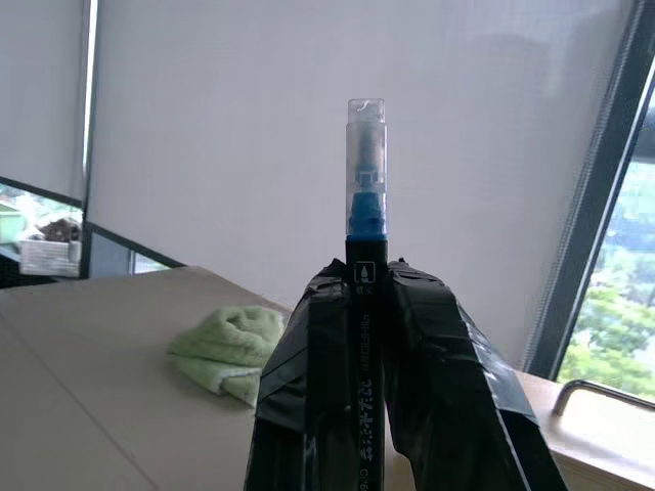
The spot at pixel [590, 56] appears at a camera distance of 0.546 m.
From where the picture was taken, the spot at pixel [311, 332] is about 0.067 m away.
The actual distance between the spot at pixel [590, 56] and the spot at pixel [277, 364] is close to 0.668 m.
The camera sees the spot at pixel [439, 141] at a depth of 0.669 m.
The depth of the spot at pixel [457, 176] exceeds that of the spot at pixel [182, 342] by 0.197 m.
